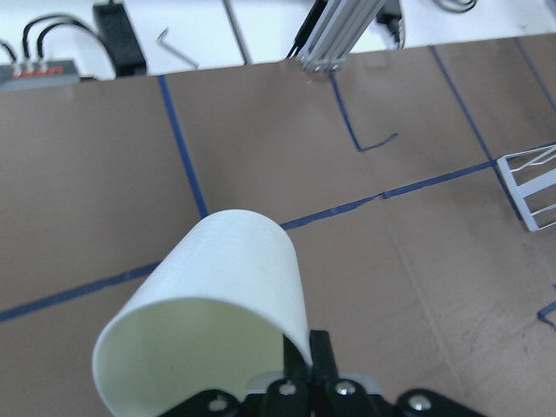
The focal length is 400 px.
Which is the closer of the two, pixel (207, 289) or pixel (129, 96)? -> pixel (207, 289)
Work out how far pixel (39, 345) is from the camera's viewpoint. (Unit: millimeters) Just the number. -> 377
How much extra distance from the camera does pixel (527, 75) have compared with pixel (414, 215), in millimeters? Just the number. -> 215
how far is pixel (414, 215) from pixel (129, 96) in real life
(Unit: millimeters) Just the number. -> 416
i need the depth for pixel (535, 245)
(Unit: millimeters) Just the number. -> 643
